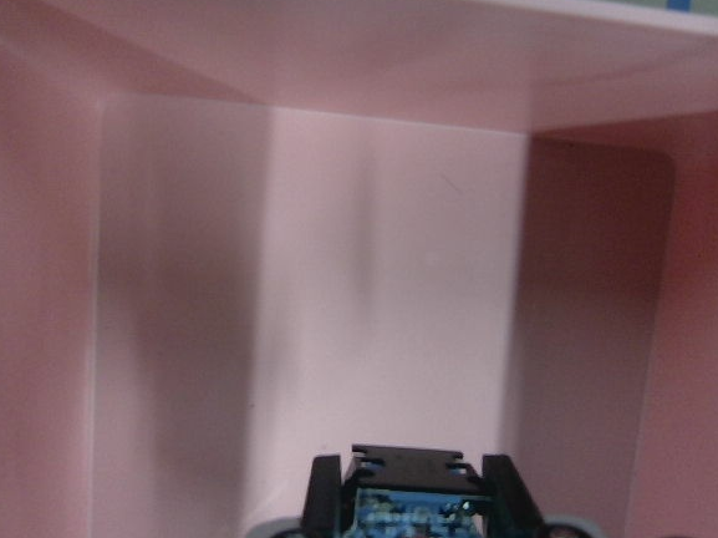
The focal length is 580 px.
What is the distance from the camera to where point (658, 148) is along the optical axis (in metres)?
0.223

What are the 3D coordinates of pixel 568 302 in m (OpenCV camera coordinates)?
(0.083, 0.013, 0.227)

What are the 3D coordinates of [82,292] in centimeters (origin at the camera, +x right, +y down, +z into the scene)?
(-9.7, 0.8, 20.4)

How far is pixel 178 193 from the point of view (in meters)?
0.209

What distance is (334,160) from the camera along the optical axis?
0.702ft

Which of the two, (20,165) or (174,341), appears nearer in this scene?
(20,165)

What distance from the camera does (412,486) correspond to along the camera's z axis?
14.0 centimetres

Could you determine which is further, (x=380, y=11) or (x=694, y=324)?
(x=694, y=324)

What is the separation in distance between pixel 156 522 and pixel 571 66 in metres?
0.209

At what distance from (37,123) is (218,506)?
0.147 metres

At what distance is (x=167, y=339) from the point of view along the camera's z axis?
0.213m

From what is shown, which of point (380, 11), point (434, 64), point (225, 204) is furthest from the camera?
point (225, 204)

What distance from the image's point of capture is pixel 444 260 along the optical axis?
8.70 inches

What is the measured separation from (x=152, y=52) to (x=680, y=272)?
7.95 inches

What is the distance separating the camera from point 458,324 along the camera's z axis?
0.223m

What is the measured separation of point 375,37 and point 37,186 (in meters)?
0.108

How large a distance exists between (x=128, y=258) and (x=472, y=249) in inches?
4.99

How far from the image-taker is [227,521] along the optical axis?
0.723 feet

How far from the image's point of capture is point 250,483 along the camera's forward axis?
8.67 inches

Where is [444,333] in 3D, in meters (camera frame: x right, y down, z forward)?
(0.033, 0.025, 0.223)

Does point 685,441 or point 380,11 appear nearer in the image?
point 380,11

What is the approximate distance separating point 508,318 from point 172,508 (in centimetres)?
14.8

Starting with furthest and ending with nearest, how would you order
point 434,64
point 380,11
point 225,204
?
point 225,204 → point 434,64 → point 380,11
